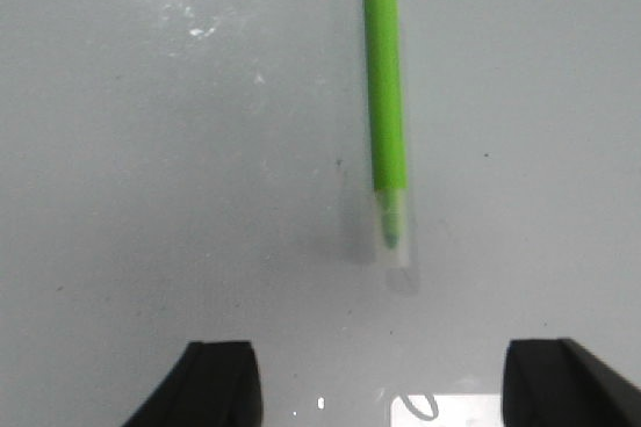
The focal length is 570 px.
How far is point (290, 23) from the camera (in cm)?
28.5
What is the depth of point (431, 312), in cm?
27.2
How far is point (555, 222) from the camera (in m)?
0.279
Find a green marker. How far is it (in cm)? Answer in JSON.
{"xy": [380, 0], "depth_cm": 27.8}
